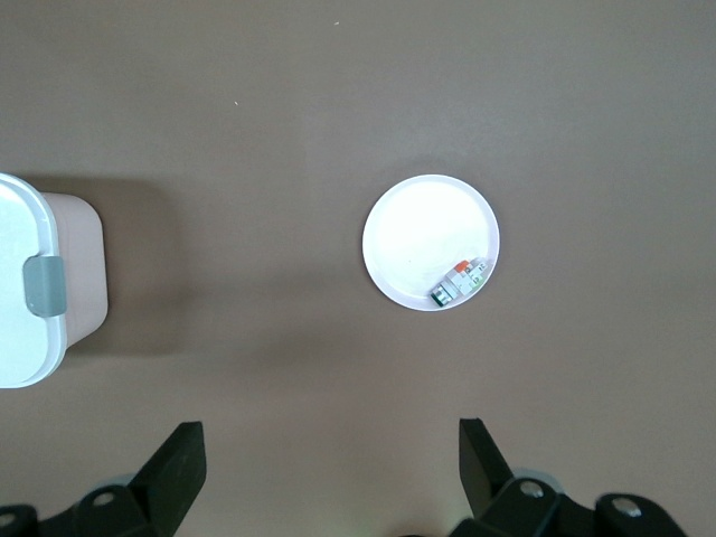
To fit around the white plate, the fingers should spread 0.18 meters.
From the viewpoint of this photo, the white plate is 0.59 meters away.
